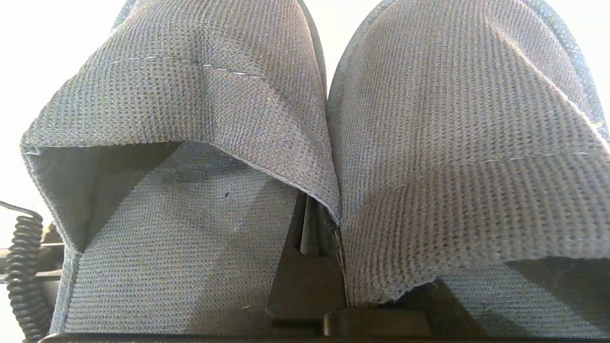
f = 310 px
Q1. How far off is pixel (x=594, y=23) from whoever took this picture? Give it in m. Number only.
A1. 0.430

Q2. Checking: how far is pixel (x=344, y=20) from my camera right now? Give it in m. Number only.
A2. 0.438

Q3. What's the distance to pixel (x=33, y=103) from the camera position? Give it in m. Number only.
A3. 0.470

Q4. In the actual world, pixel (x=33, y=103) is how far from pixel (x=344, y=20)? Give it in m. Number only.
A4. 0.493

